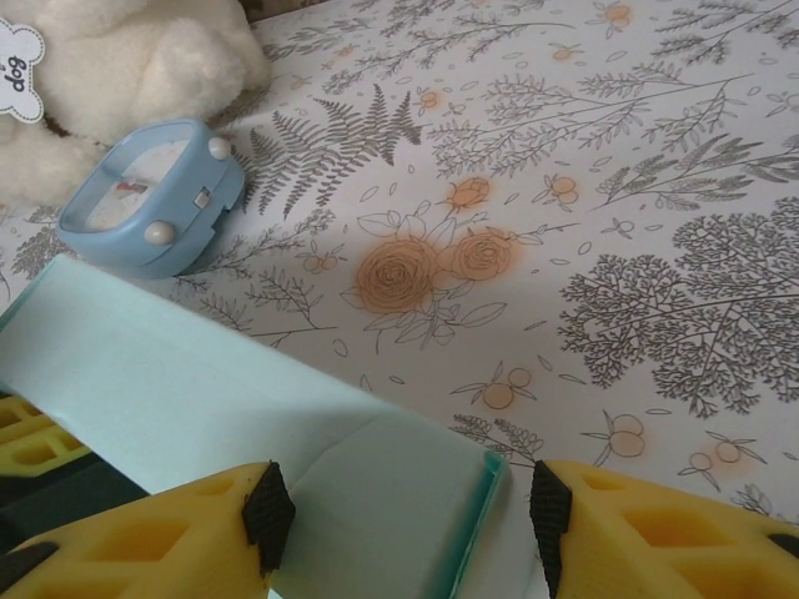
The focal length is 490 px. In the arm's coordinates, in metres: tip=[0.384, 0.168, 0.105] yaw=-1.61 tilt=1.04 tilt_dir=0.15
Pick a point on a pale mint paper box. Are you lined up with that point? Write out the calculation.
Pale mint paper box: pixel (412, 512)
Spot straight below the gripper: (409, 484)
Error right in the image ≈ 0.002 m
Error up in the image ≈ -0.006 m
Image right, in the arm's axes = (cos(yaw), sin(yaw)) = (cos(-1.61), sin(-1.61)) = (-0.039, -0.999)
Image up, in the arm's axes = (-sin(yaw), cos(yaw)) = (0.999, -0.039)
Move = error right × image right + error up × image up = 0.002 × (-0.039, -0.999) + (-0.006) × (0.999, -0.039) = (-0.006, -0.002) m
New position = tip + move = (0.384, 0.168) + (-0.006, -0.002) = (0.378, 0.166) m
Length of the move = √((-0.006)² + (-0.002)²) = 0.006 m
Lined up (within 0.02 m)? 0.006 < 0.02, so yes
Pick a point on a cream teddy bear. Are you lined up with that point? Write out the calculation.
Cream teddy bear: pixel (126, 65)
Spot straight below the gripper: (409, 484)
Error right in the image ≈ -0.174 m
Error up in the image ≈ 0.253 m
Image right, in the arm's axes = (cos(yaw), sin(yaw)) = (cos(-1.61), sin(-1.61)) = (-0.039, -0.999)
Image up, in the arm's axes = (-sin(yaw), cos(yaw)) = (0.999, -0.039)
Move = error right × image right + error up × image up = -0.174 × (-0.039, -0.999) + 0.253 × (0.999, -0.039) = (0.260, 0.164) m
New position = tip + move = (0.384, 0.168) + (0.260, 0.164) = (0.644, 0.332) m
Length of the move = √(0.260² + 0.164²) = 0.307 m
Lined up (within 0.02 m)? 0.307 ≥ 0.02, so no
